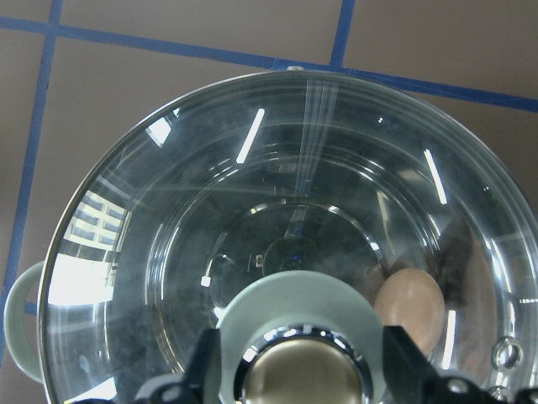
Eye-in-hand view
Q1. Question for the scene: gripper goes 2 inches ahead in its facing direction — is the egg still beyond it?
[A] No [B] Yes
A1. [B] Yes

Q2. How much left-right adjustment before the fingers are lined up with the egg?
[A] right: 2.9 inches [B] left: 2.9 inches
A2. [A] right: 2.9 inches

